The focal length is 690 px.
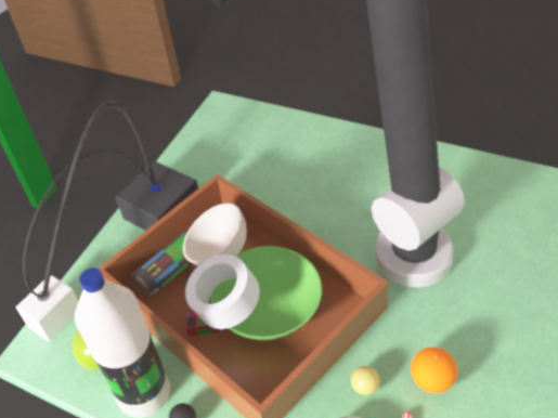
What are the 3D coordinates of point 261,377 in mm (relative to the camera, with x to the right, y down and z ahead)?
(-28, 269, 1118)

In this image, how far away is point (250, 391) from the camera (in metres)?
1.102

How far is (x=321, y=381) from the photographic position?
1.109 meters

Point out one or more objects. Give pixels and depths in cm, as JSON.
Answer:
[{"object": "ball", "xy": [182, 417], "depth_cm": 104.1}, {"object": "bowl", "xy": [216, 234], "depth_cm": 125.5}]

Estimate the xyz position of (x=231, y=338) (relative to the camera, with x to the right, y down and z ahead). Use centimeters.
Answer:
(-8.1, 21.8, 117.0)

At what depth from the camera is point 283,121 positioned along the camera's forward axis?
1.534m

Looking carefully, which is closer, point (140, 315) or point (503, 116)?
point (140, 315)

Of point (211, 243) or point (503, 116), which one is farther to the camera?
point (503, 116)

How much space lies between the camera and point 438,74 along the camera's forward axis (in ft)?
9.315

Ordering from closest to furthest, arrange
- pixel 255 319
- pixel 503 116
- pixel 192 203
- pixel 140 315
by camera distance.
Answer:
pixel 140 315 < pixel 255 319 < pixel 192 203 < pixel 503 116

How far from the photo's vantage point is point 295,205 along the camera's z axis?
1365mm

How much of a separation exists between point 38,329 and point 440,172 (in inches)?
28.67

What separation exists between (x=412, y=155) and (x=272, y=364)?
400mm

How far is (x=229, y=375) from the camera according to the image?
1.124m

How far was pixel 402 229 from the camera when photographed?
1.124m

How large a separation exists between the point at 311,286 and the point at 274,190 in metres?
0.275

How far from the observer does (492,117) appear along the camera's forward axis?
263.9 cm

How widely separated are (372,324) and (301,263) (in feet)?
0.506
